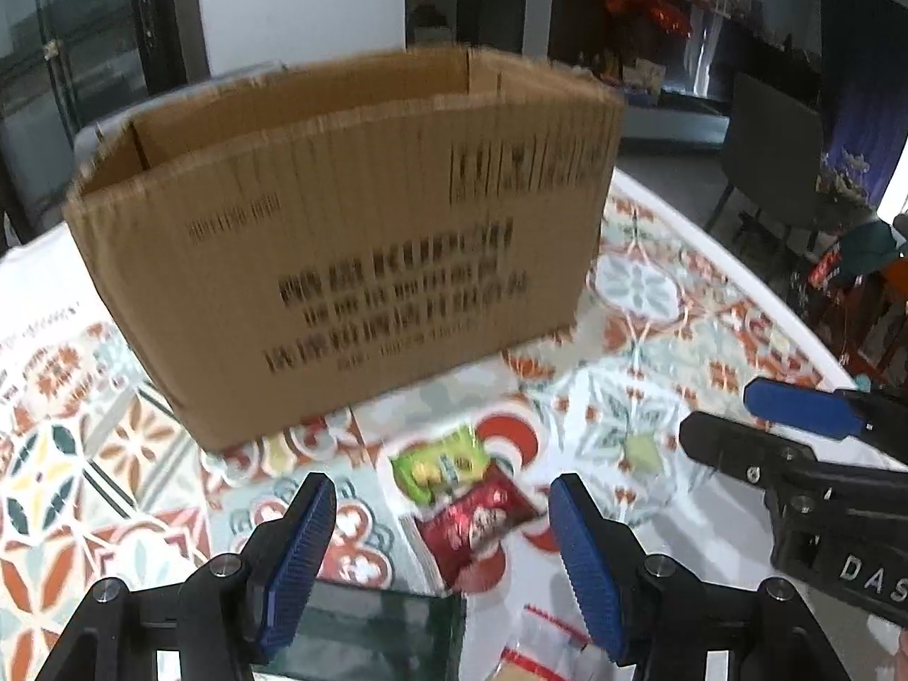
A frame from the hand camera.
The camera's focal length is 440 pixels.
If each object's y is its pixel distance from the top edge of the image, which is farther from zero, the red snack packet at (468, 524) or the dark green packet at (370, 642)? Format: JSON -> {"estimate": "the dark green packet"}
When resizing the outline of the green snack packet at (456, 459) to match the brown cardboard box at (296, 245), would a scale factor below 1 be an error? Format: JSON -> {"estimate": "yes"}
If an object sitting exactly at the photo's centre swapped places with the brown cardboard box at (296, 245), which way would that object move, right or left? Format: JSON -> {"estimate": "left"}
